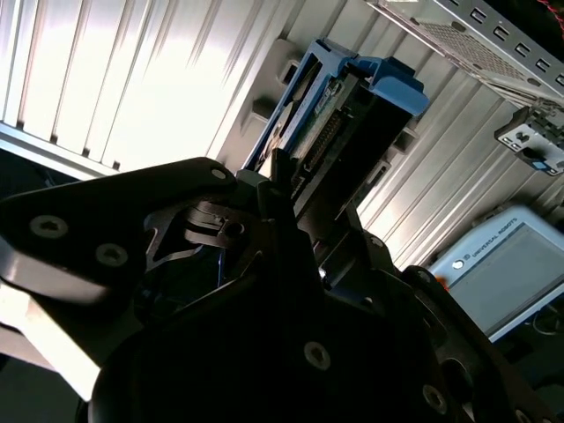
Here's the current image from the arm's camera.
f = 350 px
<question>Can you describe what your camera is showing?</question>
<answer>A dark gripper reaches toward a blue-framed device on a grooved metal surface, with a Universal Robots teach pendant and a perforated metal case off to the right.</answer>
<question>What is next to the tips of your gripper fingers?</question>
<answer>A device with a blue frame</answer>
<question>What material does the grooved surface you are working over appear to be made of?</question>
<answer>Metal</answer>
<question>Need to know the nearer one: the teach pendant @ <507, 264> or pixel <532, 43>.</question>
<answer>Pixel <532, 43>.</answer>
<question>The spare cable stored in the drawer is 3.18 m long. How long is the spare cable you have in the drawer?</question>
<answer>3.18 m</answer>
